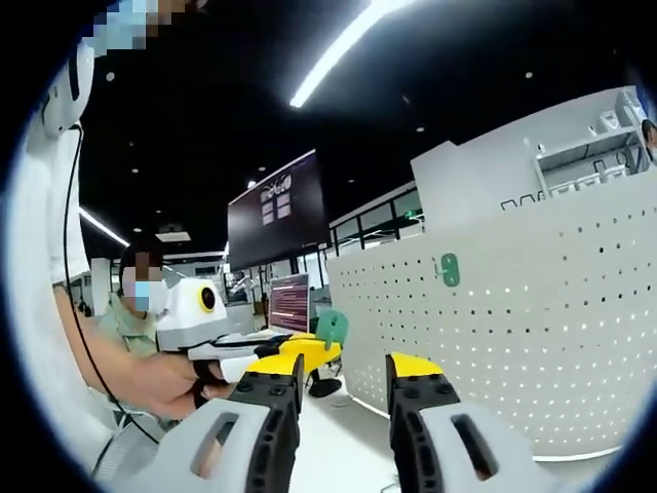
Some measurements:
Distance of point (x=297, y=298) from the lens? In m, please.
roughly 0.817 m
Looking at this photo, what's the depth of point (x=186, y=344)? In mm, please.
roughly 140 mm
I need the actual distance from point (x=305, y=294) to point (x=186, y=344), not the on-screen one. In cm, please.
roughly 64.3 cm
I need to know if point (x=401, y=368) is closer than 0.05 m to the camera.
no
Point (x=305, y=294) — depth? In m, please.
roughly 0.779 m
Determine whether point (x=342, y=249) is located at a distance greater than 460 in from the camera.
no
